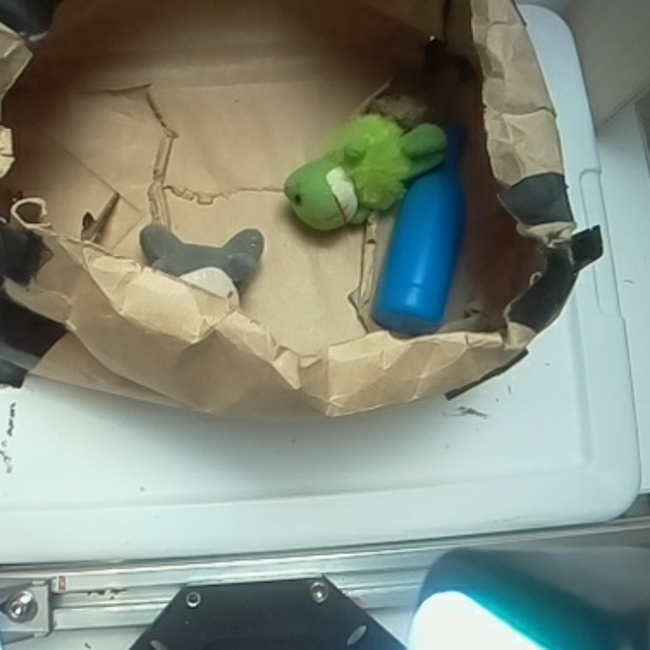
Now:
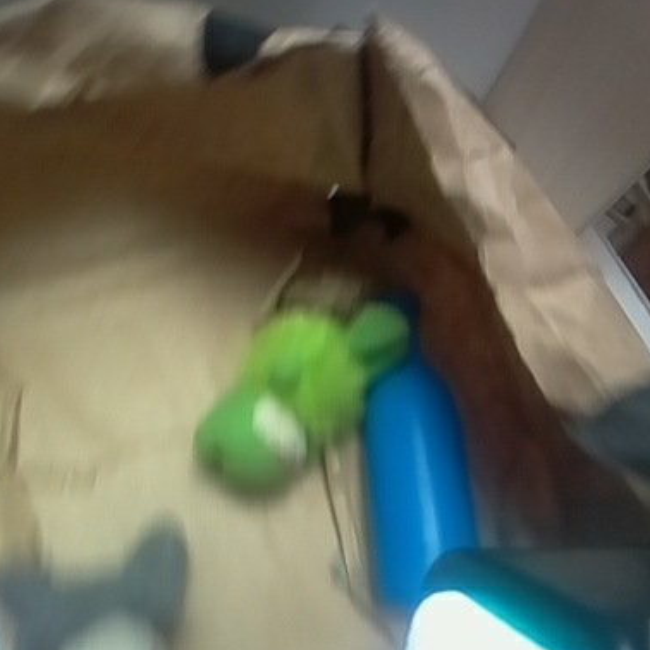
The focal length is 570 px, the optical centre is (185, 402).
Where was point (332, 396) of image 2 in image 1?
[383, 177]
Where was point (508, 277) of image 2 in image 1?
[494, 103]
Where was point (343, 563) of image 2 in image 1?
[358, 295]
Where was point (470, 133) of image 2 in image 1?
[498, 8]
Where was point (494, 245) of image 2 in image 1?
[492, 81]
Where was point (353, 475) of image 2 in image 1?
[383, 241]
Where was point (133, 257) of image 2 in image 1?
[271, 56]
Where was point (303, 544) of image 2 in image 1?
[336, 275]
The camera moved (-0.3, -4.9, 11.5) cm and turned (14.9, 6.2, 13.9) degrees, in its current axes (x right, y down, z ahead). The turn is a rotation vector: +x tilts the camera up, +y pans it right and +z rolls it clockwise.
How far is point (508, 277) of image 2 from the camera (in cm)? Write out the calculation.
Match in image 1: (494, 103)
Lens distortion: too large to triangulate
Estimated depth ≈ 12.3 cm
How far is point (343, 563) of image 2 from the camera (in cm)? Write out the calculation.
Match in image 1: (358, 295)
Lens distortion: small
Without the rotation = (358, 295) rotated by (-14.9, -6.2, -13.9) degrees = (278, 415)
Parallax in y = 415 - 563 = -148 px
Pixels from centre = 415 - 402 = 13 px
Depth = (focal length × move down - pixels from centre × move ahead) / parallax = (570 × (-4.9) - 13 × 11.5) / (-148) = (-2793 - 149.5) / (-148) = -2942.5 / (-148) = 19.9 cm
